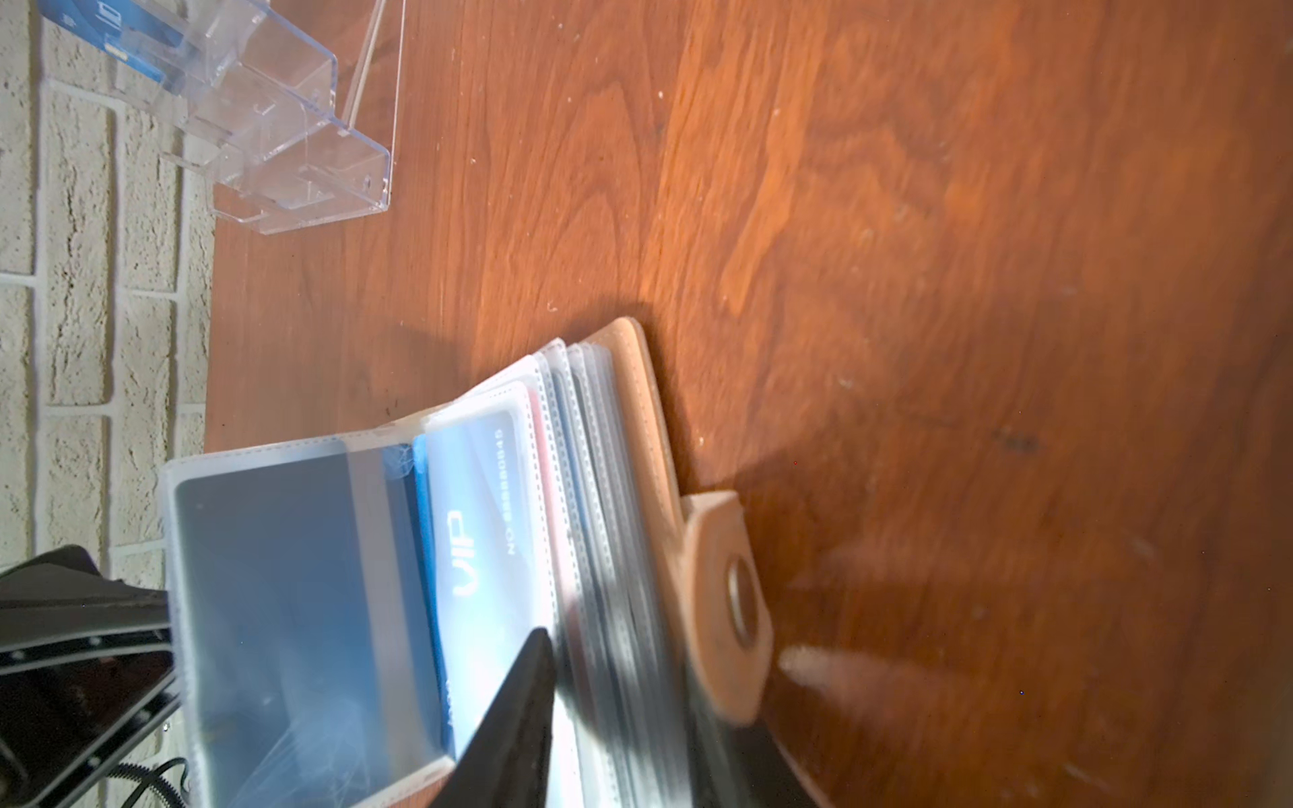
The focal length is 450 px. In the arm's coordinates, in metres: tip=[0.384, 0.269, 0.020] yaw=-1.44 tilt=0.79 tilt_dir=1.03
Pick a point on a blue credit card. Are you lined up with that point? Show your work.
Blue credit card: at (473, 486)
Going straight down, the gripper lands at: (627, 655)
Gap right in the picture: about -0.040 m
Gap up in the picture: about 0.030 m
Picture right, in the arm's axes = (cos(yaw), sin(yaw)) = (cos(-1.44), sin(-1.44)) = (0.130, -0.991)
Picture up, in the arm's axes = (-sin(yaw), cos(yaw)) = (0.991, 0.130)
Move = gap right * picture right + gap up * picture up = -0.040 * (0.130, -0.991) + 0.030 * (0.991, 0.130) = (0.025, 0.044) m
Goal = tip + move = (0.384, 0.269) + (0.025, 0.044) = (0.409, 0.313) m
Distance to move = sqrt(0.025^2 + 0.044^2) = 0.051 m
Lined up (within 0.02 m)? 0.051 >= 0.02, so no
